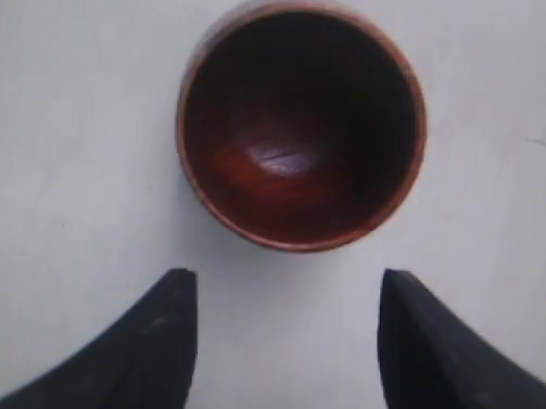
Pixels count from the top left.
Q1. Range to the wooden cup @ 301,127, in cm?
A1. 20.1 centimetres.

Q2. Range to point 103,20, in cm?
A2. 20.3 centimetres.

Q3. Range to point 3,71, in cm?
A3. 20.8 centimetres.

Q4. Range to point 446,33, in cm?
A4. 20.4 centimetres.

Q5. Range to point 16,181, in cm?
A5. 22.1 centimetres.

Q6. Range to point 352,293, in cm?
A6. 23.6 centimetres.

